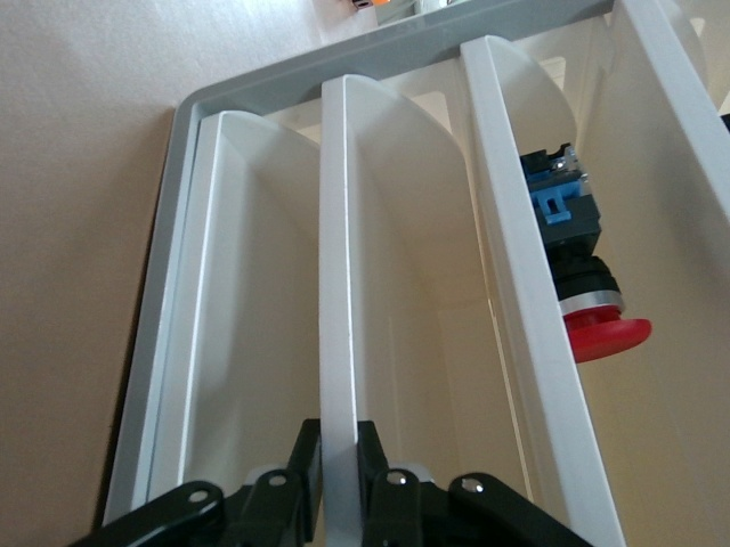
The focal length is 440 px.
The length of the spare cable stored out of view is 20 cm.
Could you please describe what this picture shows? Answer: A black robot gripper straddles a divider of a pale, compartmented container with a grey rim, and a red push button with a black and blue body lies in one of the compartments.
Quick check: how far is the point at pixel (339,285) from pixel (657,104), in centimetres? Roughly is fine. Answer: ~14 cm.
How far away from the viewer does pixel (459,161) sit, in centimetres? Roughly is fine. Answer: ~25 cm.
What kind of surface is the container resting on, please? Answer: It is resting on a plain, brownish-grey surface.
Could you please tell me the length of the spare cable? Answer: The spare cable is 20 cm long.
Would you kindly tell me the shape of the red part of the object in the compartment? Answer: Round, like a mushroom cap
